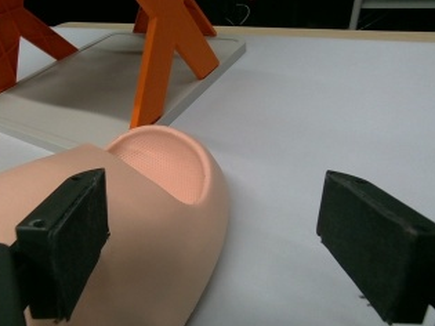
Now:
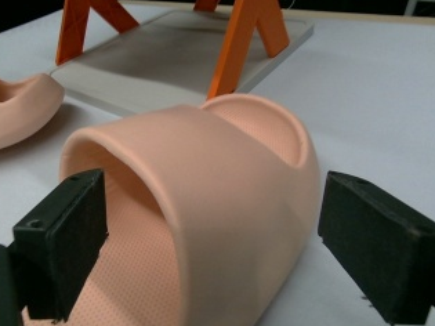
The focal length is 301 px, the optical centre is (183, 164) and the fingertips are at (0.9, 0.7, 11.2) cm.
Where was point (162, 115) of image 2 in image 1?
[44, 164]
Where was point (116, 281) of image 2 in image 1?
out of view
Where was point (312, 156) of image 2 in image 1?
[218, 188]
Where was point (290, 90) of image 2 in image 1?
[222, 110]
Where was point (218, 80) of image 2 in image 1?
[139, 110]
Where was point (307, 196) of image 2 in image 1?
[207, 234]
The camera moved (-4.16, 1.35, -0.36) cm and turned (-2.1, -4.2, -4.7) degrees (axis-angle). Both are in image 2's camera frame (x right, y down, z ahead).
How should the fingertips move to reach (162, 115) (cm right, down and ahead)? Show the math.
Match in image 1: (44, 164)
Lens distortion: small
With the camera's turn undone = (44, 164) rotated by (2.1, 4.2, 4.7) degrees = (71, 143)
Parallax in x = 71 - 162 = -91 px
Pixels from centre = 71 - 183 = -112 px
Depth = (focal length * move right - pixels from centre * move ahead) / parallax = (301 * (-4.16) - (-112) * (-0.36)) / (-91) = (-1252.16 - 40.32) / (-91) = -1292.48 / (-91) = 14.2 cm
Right of the camera = (x - centre x) * depth / focal length = (162 - 183) * 14.2 / 301 = -1.0 cm
Down from the camera = (y - centre y) * depth / focal length = (115 - 164) * 14.2 / 301 = -2.3 cm
Offset = (right, down, depth) - fingertips = (-1.0, -2.3, 14.2) - (0.9, 0.7, 11.2) = (-1.9, -3.0, 3.0) cm
Would closing now pinch that exact spot? no
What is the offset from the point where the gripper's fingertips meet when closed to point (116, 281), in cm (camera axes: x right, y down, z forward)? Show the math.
Match in image 1: out of view, so can't triangulate
Depth ≈ 15.0 cm
Right of the camera = (x - centre x) * depth / focal length = (116 - 183) * 15.0 / 301 = -3.3 cm
Down from the camera = (y - centre y) * depth / focal length = (281 - 164) * 15.0 / 301 = 5.8 cm
Offset = (right, down, depth) - fingertips = (-3.3, 5.8, 15.0) - (0.9, 0.7, 11.2) = (-4.2, 5.1, 3.8) cm
Would closing now pinch that exact spot? no
